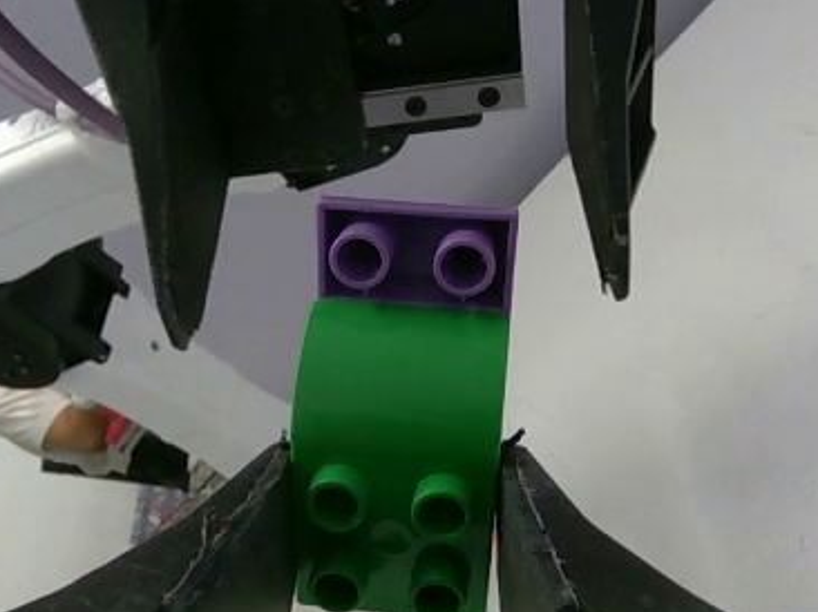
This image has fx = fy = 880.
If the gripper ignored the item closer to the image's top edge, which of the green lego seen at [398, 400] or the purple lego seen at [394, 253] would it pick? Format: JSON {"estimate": "the green lego"}
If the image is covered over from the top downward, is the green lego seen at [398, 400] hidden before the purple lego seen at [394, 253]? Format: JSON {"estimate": "no"}
